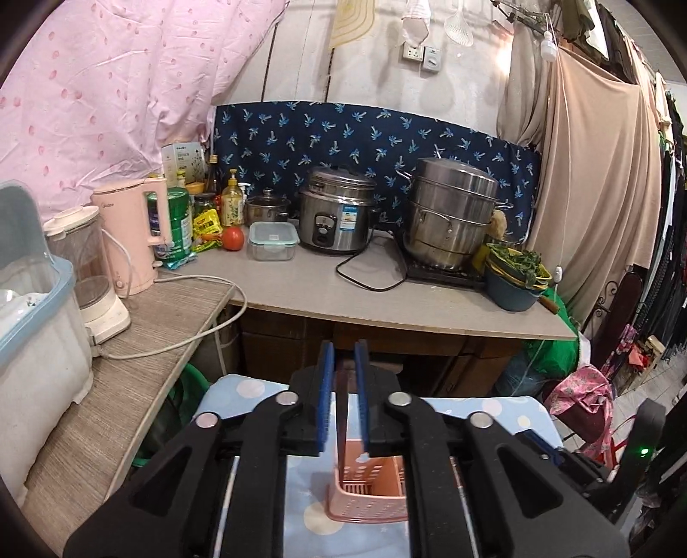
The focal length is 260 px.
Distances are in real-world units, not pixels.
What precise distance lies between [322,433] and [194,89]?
41.41 inches

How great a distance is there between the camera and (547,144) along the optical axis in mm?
765

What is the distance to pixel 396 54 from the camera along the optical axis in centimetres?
82.5

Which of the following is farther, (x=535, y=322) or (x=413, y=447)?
(x=535, y=322)

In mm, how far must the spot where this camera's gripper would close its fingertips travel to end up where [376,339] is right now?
619

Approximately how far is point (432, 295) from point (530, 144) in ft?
2.977

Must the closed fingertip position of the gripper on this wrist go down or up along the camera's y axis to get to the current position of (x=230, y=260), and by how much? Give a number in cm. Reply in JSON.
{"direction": "up", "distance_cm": 8.6}

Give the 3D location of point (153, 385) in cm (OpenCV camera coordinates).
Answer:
(-28.2, 15.9, 29.2)

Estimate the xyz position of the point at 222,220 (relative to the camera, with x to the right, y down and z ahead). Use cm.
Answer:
(-44.5, -20.9, 87.5)

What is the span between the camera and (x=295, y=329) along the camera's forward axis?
752 mm

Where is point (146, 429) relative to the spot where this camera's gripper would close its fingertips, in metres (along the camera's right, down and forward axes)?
(-0.266, 0.168, 0.104)

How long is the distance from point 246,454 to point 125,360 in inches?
17.08

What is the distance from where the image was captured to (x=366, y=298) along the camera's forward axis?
0.660m

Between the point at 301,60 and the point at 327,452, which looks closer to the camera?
the point at 327,452

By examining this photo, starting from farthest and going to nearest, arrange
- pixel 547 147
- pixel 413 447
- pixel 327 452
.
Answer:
pixel 547 147
pixel 327 452
pixel 413 447

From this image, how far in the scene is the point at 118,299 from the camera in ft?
1.281

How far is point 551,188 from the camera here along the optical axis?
817 mm

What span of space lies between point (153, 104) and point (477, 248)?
1149mm

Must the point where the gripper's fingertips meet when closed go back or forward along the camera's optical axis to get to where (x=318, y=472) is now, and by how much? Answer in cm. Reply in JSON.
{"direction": "forward", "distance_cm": 16.3}

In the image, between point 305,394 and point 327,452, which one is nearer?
point 305,394

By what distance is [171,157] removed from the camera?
2.380 feet

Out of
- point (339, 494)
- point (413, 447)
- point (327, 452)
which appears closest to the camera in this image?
point (413, 447)

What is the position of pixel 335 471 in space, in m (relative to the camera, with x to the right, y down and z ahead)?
(-0.008, 0.167, 0.184)

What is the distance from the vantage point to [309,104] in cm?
86.1

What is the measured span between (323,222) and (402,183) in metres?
0.433

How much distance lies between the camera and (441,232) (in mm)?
717

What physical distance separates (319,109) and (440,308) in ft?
2.752
